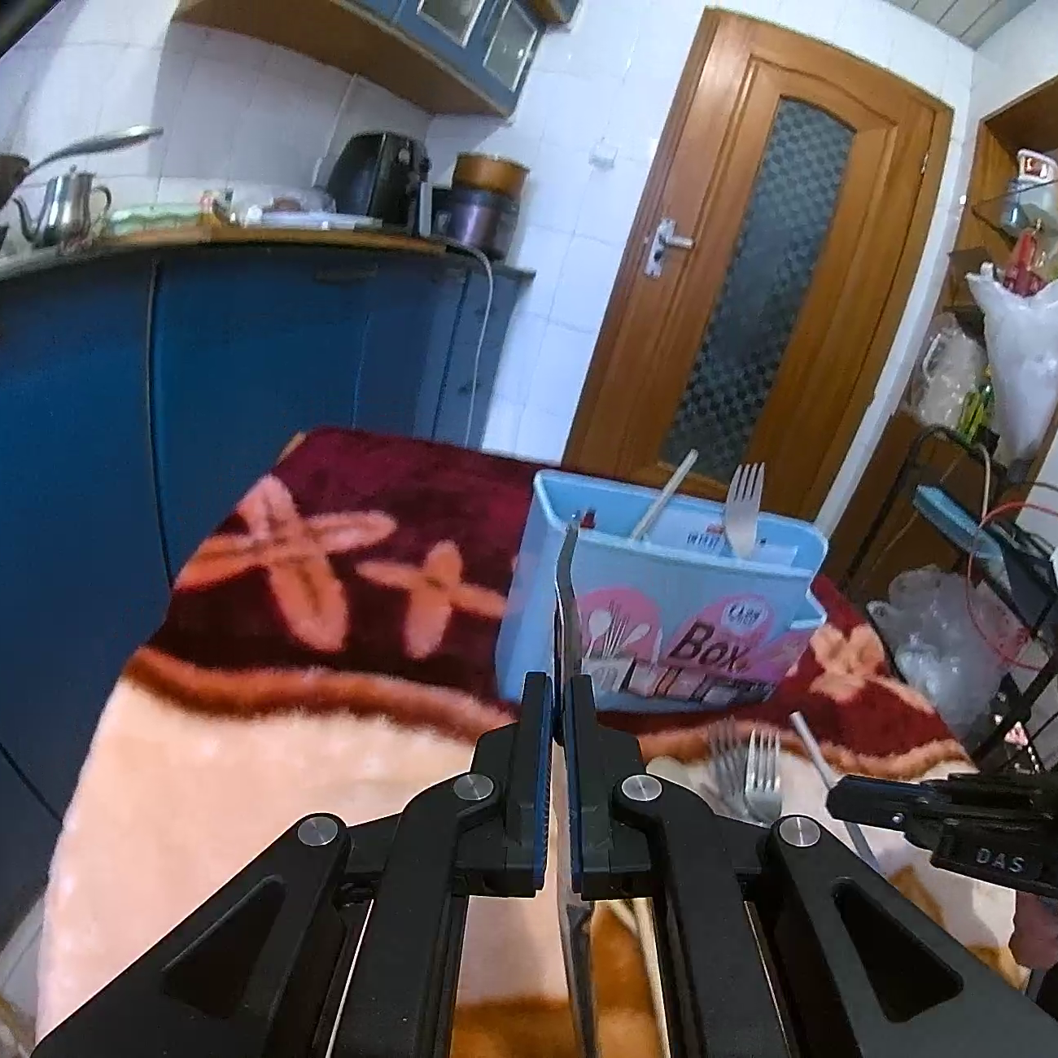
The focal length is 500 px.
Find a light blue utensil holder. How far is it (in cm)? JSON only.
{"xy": [684, 582], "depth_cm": 23.1}
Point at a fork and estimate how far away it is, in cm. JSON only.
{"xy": [747, 483], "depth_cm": 28.1}
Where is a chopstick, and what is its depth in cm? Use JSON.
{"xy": [684, 468], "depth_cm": 27.1}
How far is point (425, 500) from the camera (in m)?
0.41
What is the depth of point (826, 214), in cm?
106.9
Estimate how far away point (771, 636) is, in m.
0.27
